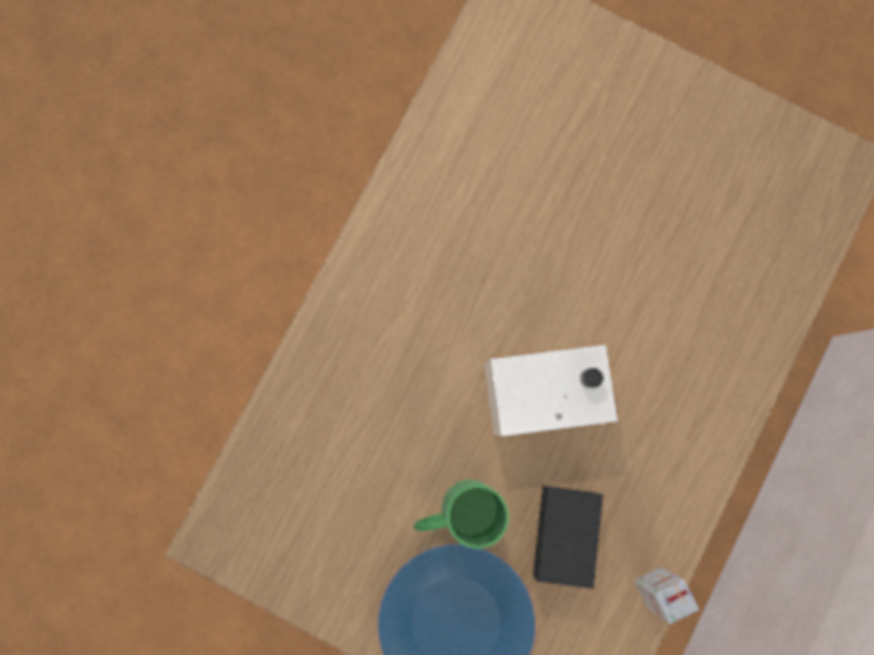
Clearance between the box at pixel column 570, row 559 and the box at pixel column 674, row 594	5.6 centimeters
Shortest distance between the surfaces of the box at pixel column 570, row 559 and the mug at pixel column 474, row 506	4.8 centimeters
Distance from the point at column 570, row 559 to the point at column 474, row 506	12.5 centimeters
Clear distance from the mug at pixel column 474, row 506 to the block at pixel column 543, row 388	5.8 centimeters
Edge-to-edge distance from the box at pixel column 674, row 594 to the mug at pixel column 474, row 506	17.7 centimeters
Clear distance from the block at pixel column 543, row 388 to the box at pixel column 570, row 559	6.6 centimeters
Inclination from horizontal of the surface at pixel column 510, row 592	13°
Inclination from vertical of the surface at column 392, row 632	79°
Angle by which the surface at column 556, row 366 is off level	0°
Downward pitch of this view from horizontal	83°
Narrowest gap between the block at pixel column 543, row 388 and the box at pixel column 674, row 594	18.5 centimeters
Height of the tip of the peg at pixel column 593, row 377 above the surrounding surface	1.9 centimeters
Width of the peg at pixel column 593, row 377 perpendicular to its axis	2.3 centimeters
